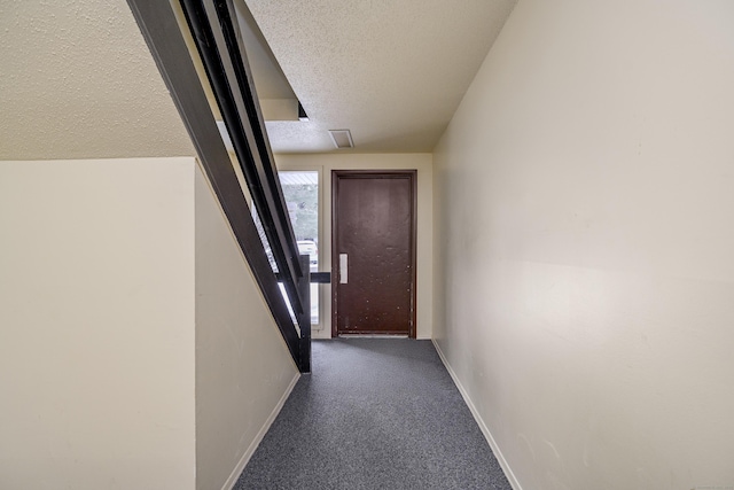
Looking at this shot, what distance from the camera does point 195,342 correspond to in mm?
1186

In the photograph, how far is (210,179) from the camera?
4.05 ft

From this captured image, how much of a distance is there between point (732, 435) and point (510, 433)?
1.04m

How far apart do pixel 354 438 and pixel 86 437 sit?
4.02 feet

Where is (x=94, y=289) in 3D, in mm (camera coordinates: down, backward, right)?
(165, -1185, -1005)

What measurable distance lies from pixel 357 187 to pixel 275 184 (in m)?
1.94

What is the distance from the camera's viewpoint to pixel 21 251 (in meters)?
1.19

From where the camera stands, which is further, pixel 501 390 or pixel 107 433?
pixel 501 390

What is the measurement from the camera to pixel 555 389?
1090mm

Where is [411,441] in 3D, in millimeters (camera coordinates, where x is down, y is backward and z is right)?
(1105, -1810, 249)

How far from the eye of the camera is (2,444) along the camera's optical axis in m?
1.24

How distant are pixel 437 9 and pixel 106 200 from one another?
155 centimetres

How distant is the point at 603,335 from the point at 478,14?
55.5 inches

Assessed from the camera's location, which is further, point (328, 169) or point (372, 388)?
point (328, 169)

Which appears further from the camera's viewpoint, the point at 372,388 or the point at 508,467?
the point at 372,388

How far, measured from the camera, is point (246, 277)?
1620 millimetres

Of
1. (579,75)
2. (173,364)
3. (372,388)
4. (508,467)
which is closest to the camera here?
(579,75)

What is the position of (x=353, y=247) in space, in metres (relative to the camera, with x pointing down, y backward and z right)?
(0.03, -3.79, -0.16)

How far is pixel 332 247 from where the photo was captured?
3756 millimetres

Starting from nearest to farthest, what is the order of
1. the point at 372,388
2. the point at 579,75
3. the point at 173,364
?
the point at 579,75, the point at 173,364, the point at 372,388

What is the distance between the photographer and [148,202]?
1.16 metres

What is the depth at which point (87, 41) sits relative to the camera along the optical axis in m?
0.79

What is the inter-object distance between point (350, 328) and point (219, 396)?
8.36 feet
